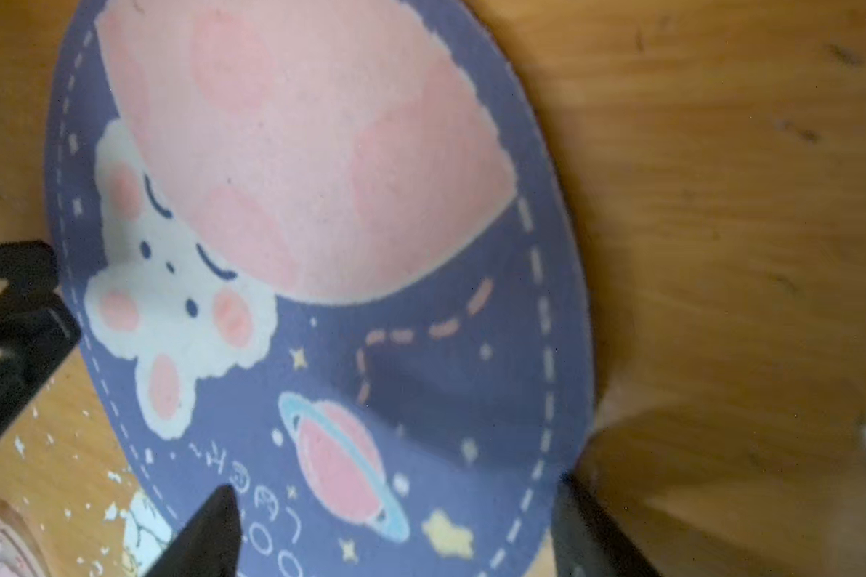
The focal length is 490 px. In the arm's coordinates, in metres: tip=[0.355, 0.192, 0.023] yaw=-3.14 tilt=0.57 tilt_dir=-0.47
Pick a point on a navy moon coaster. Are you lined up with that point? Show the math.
Navy moon coaster: at (325, 279)
Where the gripper would land: (419, 460)
Gap right in the picture ≈ -0.024 m
Gap up in the picture ≈ 0.036 m
Picture right, in the arm's axes = (cos(yaw), sin(yaw)) = (cos(-3.14), sin(-3.14)) = (-1.000, -0.002)
Picture up, in the arm's axes = (-sin(yaw), cos(yaw)) = (0.002, -1.000)
Move = gap right × picture right + gap up × picture up = -0.024 × (-1.000, -0.002) + 0.036 × (0.002, -1.000) = (0.024, -0.036) m
New position = tip + move = (0.355, 0.192) + (0.024, -0.036) = (0.379, 0.156) m
Length of the move = √(0.024² + (-0.036)²) = 0.043 m
Lined up (within 0.02 m)? 0.043 ≥ 0.02, so no
